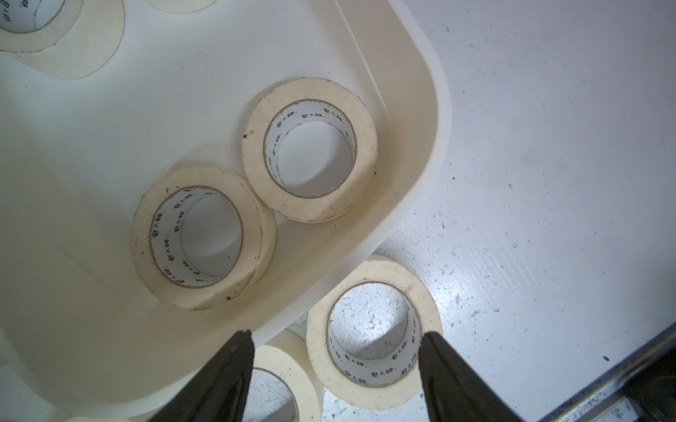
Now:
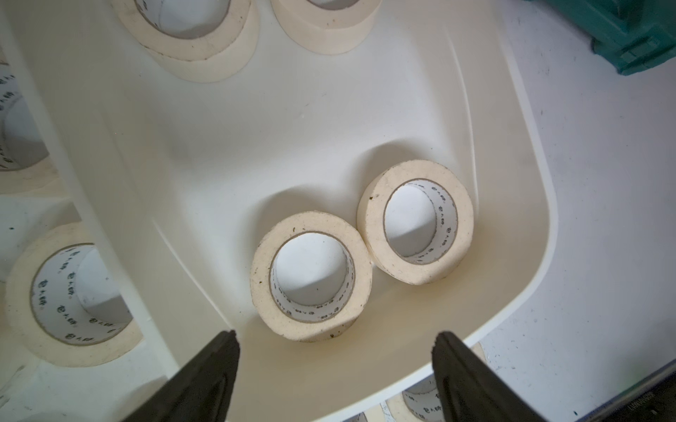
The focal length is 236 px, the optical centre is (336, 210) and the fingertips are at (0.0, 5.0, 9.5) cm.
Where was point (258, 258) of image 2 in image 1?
[136, 229]
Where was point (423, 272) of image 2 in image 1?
[322, 205]
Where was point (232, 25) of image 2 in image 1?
[74, 4]
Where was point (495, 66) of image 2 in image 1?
out of view
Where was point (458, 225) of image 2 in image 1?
[357, 141]
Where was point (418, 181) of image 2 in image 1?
[302, 106]
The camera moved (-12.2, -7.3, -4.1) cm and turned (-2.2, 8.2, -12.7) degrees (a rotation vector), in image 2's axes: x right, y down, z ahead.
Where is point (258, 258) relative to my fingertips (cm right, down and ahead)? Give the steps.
In image 1: (136, 229)
Lens distortion: small
With the camera's turn undone = (136, 229) rotated by (2.2, -8.2, 12.7) degrees = (71, 167)
Disparity in x = 71 − 258 = -187 px
Pixels from centre = 71 − 336 = -265 px
Depth = (focal length × move right − pixels from centre × move ahead) / disparity = (236 × (-12.2) − (-265) × (-4.1)) / (-187) = (-2879.2 − 1086.5) / (-187) = -3965.7 / (-187) = 21.2 cm
Right of the camera ≈ -7.0 cm
Down from the camera ≈ 4.1 cm
Offset = (right, down, depth) − fingertips = (-7.0, 4.1, 21.2) − (0.0, 5.0, 9.5) = (-7.0, -0.9, 11.7) cm
Between the fingers? no
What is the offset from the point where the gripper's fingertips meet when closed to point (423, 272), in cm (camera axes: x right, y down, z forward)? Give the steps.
In image 1: (322, 205)
Lens distortion: small
With the camera's turn undone = (322, 205) rotated by (2.2, -8.2, 12.7) degrees = (290, 189)
Disparity in x = 290 − 423 = -133 px
Pixels from centre = 290 − 336 = -46 px
Depth = (focal length × move right − pixels from centre × move ahead) / disparity = (236 × (-12.2) − (-46) × (-4.1)) / (-133) = (-2879.2 − 188.6) / (-133) = -3067.8 / (-133) = 23.1 cm
Right of the camera ≈ 8.4 cm
Down from the camera ≈ 5.7 cm
Offset = (right, down, depth) − fingertips = (8.4, 5.7, 23.1) − (0.0, 5.0, 9.5) = (8.4, 0.7, 13.6) cm
Between the fingers? no
